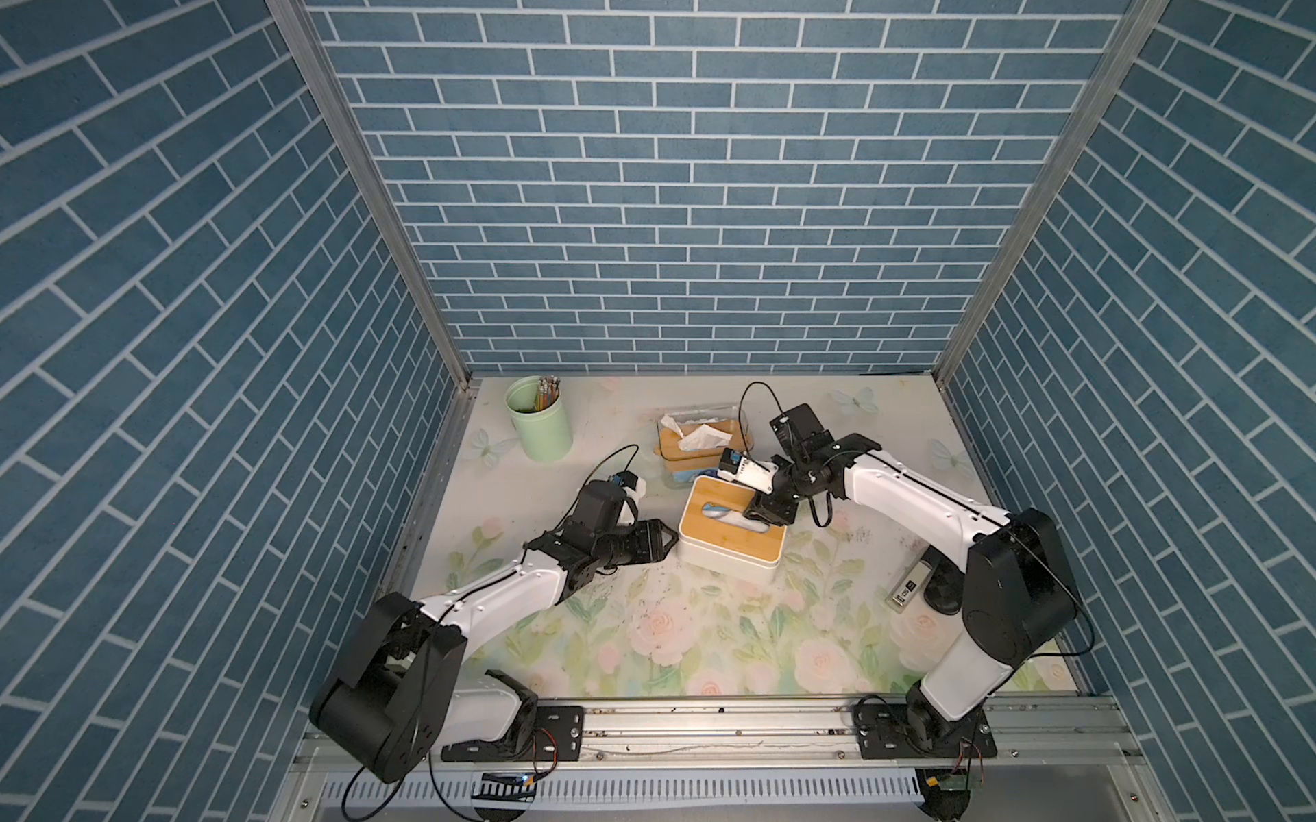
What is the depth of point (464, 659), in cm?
44.9
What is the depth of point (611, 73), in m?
0.777
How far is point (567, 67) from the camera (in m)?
0.769
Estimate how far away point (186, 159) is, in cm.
56.6
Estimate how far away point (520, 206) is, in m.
0.936
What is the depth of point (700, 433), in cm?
97.1
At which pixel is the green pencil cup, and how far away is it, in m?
(545, 433), 0.983 m
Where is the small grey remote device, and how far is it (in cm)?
(903, 594), 86.0 cm
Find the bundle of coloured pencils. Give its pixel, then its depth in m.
(547, 388), 0.960 m
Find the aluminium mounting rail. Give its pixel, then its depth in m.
(1072, 732), 0.772 m
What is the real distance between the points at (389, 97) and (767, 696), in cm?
112.2
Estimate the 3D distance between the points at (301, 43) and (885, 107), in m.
0.880
